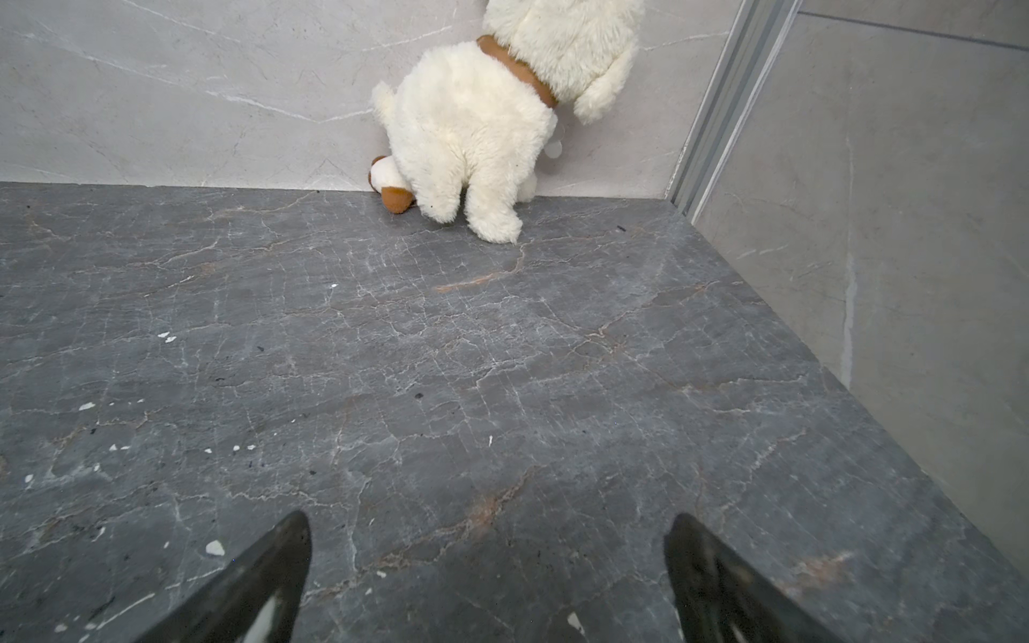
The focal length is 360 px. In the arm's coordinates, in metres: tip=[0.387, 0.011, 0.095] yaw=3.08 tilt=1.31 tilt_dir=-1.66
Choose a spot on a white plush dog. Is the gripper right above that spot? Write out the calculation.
White plush dog: at (466, 117)
Going straight down, the gripper lands at: (480, 615)
Offset right in the image ~ -0.027 m
Offset up in the image ~ 0.283 m
Image right, in the arm's axes = (cos(yaw), sin(yaw)) = (cos(3.08), sin(3.08)) = (-0.998, 0.062)
Image up, in the arm's axes = (-sin(yaw), cos(yaw)) = (-0.062, -0.998)
Move = offset right * image right + offset up * image up = -0.027 * (-0.998, 0.062) + 0.283 * (-0.062, -0.998) = (0.009, -0.284) m
Goal = tip + move = (0.387, 0.011) + (0.009, -0.284) = (0.396, -0.273) m
Distance to move = sqrt(0.009**2 + (-0.284)**2) = 0.284 m
Lined up (within 0.02 m)? 0.284 >= 0.02, so no
